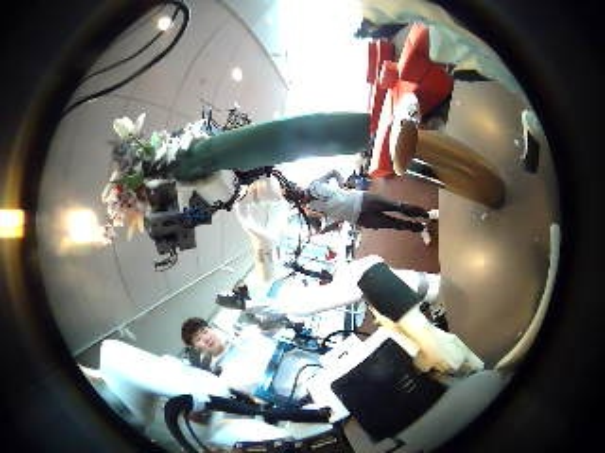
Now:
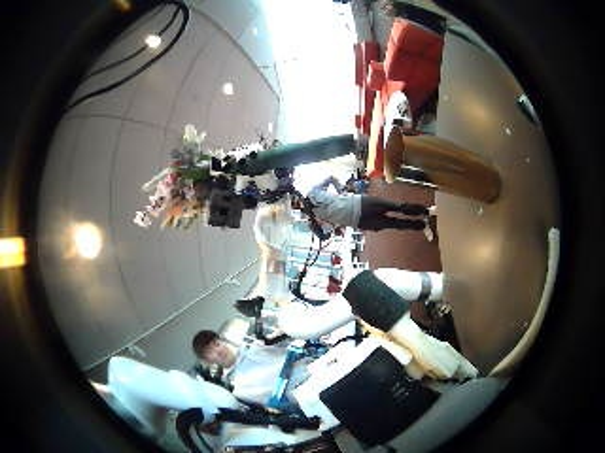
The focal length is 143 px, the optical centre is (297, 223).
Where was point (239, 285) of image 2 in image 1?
[233, 272]
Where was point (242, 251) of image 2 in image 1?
[238, 237]
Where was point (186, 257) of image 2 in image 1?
hidden
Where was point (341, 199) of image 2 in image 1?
[342, 193]
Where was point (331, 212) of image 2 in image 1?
[331, 205]
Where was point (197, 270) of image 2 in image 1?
[192, 254]
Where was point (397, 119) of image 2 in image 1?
[406, 120]
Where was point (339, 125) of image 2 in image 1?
hidden
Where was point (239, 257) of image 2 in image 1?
[234, 244]
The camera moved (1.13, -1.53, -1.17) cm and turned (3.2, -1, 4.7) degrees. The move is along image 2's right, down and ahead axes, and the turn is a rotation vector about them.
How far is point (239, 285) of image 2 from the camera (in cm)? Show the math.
Same point in image 1: (233, 272)
Lens distortion: too large to triangulate
Depth by eye ≈ 266.9 cm
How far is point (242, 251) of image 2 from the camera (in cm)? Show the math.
Same point in image 1: (238, 237)
Lens distortion: small
Corrected for the turn = (238, 237) rotated by (-3.2, 1, -4.7) degrees = (242, 250)
Parallax in y = 250 - 251 = -1 px, too small to triangulate
Depth by eye ≈ 275.9 cm
